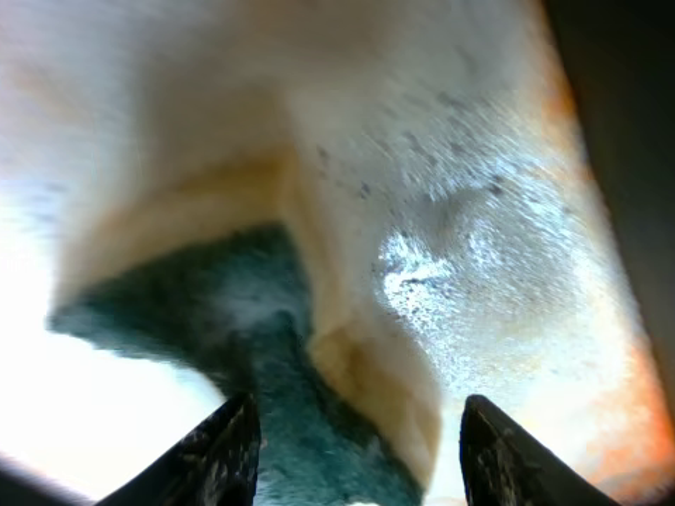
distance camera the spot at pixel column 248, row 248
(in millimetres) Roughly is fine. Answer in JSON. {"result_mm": 98}
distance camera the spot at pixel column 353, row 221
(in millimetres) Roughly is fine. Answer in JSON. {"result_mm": 101}
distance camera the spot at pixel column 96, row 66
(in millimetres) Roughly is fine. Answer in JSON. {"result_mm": 84}
